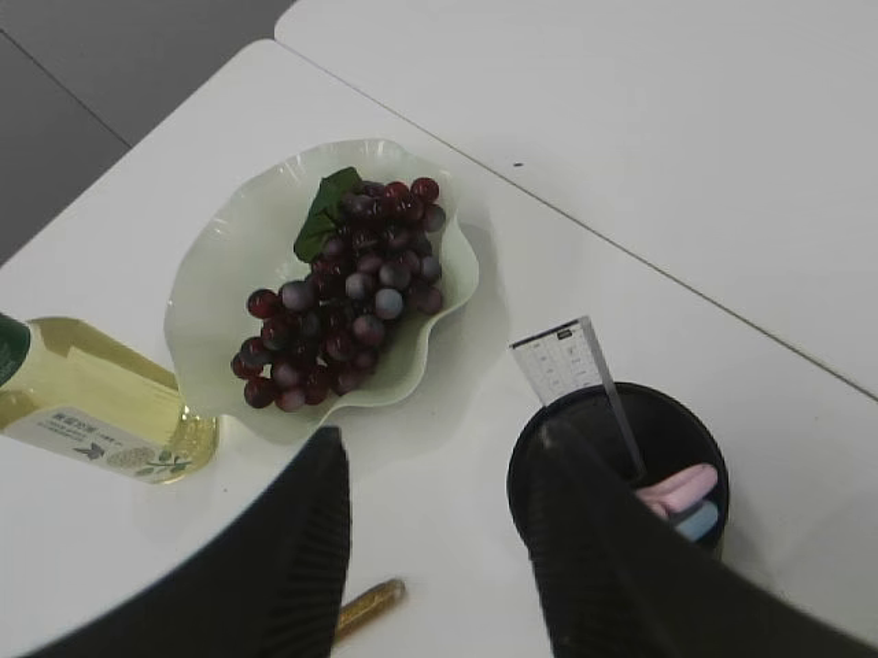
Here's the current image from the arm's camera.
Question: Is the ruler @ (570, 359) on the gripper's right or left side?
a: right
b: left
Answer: a: right

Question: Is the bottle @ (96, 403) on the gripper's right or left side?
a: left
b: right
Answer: a: left

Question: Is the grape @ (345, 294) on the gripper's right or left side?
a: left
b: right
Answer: a: left

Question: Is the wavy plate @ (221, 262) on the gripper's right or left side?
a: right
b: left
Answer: b: left

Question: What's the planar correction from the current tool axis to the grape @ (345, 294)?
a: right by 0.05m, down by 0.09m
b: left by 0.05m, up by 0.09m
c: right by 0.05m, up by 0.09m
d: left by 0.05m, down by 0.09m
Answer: d: left by 0.05m, down by 0.09m

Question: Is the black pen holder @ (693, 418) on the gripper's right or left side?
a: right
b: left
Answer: a: right

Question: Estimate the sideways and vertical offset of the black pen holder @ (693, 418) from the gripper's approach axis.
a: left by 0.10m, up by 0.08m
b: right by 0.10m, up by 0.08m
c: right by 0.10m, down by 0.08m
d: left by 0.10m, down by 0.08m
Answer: c: right by 0.10m, down by 0.08m

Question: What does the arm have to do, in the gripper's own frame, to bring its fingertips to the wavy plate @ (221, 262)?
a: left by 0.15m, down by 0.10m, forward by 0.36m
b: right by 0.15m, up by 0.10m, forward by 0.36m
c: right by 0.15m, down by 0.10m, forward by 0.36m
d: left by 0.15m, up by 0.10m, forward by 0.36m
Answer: a: left by 0.15m, down by 0.10m, forward by 0.36m

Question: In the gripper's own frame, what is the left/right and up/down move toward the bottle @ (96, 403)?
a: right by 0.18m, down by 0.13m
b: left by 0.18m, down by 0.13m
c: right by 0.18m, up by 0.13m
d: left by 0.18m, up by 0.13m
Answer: b: left by 0.18m, down by 0.13m

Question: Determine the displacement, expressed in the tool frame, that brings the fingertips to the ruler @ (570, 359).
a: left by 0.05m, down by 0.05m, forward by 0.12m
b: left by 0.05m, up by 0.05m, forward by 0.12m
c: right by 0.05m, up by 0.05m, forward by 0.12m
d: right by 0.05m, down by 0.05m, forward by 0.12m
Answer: d: right by 0.05m, down by 0.05m, forward by 0.12m

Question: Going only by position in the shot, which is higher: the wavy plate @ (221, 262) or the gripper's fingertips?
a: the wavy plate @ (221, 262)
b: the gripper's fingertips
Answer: a: the wavy plate @ (221, 262)

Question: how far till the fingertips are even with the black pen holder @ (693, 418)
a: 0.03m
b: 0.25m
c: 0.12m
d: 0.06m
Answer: c: 0.12m

